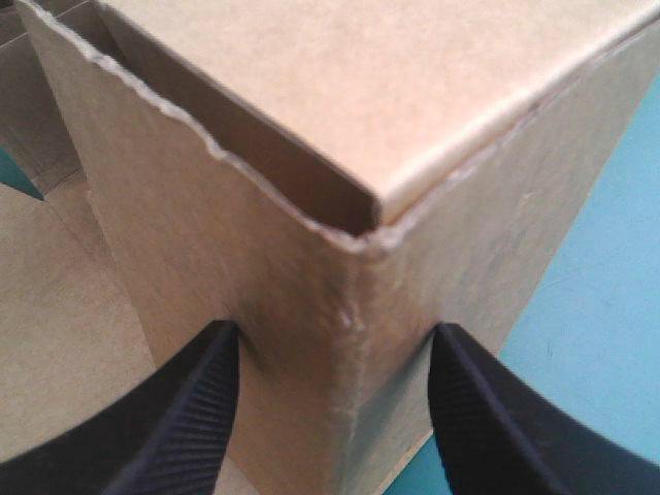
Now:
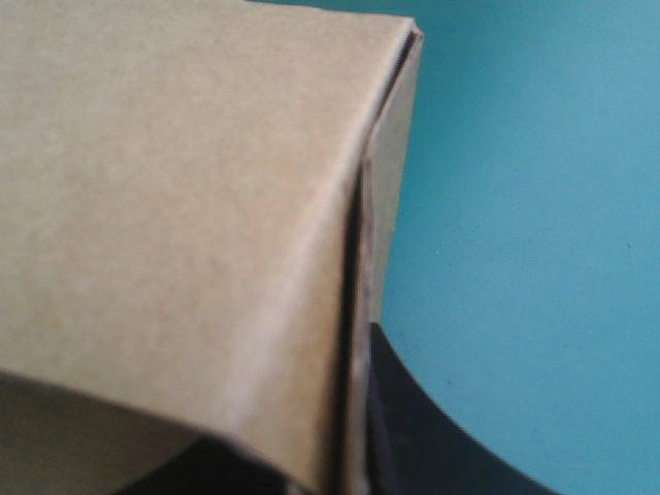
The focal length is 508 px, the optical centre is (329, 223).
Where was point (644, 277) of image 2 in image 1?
out of view
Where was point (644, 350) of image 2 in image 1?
out of view
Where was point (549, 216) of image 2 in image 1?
out of view
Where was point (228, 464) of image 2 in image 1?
on the gripper
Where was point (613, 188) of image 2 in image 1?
out of view
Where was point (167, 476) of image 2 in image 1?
on the gripper
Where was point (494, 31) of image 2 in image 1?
out of view
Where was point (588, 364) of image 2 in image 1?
out of view
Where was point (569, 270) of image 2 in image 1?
out of view
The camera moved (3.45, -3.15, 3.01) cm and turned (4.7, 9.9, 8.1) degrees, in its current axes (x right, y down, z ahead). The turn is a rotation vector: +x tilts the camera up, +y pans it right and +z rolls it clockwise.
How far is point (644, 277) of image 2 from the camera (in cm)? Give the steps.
Same point in image 1: out of view, so can't triangulate
Estimated depth ≈ 25.9 cm
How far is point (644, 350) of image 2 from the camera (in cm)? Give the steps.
Same point in image 1: out of view, so can't triangulate
Estimated depth ≈ 24.0 cm
